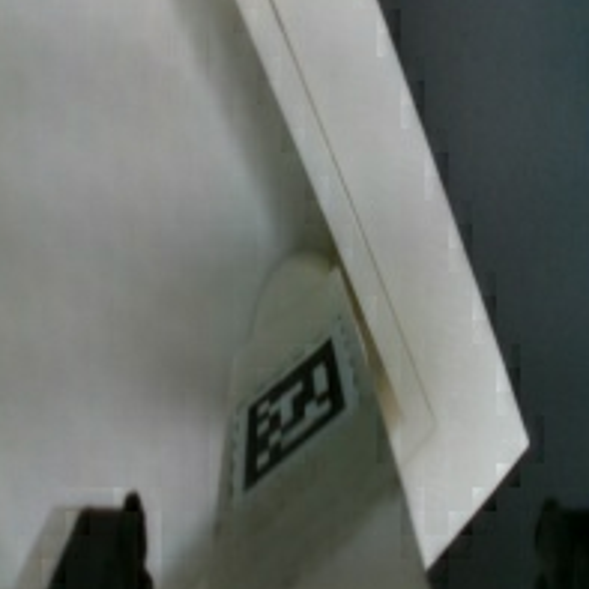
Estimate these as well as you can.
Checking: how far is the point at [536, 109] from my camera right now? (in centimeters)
approximately 14.7 centimeters
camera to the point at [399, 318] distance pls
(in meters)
approximately 0.124 meters
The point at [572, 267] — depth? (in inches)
approximately 6.1 inches
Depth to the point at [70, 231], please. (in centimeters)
approximately 14.2 centimeters
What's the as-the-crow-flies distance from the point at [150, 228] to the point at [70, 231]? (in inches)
approximately 0.9 inches
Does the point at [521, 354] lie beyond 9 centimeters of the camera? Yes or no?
yes
